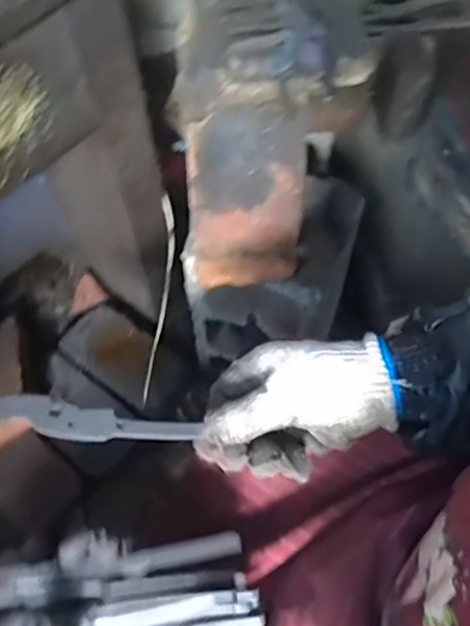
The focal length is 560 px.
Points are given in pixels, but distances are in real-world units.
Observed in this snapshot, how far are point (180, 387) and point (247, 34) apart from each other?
21.04 inches

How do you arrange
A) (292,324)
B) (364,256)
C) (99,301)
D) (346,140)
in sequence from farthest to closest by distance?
1. (99,301)
2. (364,256)
3. (346,140)
4. (292,324)

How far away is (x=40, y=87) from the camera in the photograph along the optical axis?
556 mm

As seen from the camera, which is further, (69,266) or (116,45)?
(69,266)

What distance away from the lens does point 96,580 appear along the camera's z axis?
0.36m

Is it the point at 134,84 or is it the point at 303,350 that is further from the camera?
the point at 134,84

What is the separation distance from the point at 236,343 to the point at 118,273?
0.967ft

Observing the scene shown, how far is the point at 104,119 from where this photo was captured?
631 millimetres

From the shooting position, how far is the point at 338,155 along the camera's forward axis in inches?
33.60

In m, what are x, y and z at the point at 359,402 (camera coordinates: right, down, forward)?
(0.080, 0.057, 0.359)

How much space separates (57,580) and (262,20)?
57.0cm

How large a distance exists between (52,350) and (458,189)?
2.251 feet

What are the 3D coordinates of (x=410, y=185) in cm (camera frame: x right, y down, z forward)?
(23.3, -16.9, 74.4)

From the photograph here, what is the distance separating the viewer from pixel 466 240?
0.67m

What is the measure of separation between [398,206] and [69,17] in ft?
1.59

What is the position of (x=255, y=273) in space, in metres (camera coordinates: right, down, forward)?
(0.022, -0.044, 0.612)

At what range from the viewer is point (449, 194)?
0.69 m

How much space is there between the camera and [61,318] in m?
1.04

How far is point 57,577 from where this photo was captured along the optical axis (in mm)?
358

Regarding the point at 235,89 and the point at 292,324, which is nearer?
the point at 235,89

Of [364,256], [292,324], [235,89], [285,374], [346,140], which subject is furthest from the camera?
[364,256]

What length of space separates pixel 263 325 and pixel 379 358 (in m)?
0.40

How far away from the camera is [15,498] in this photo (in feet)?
2.80
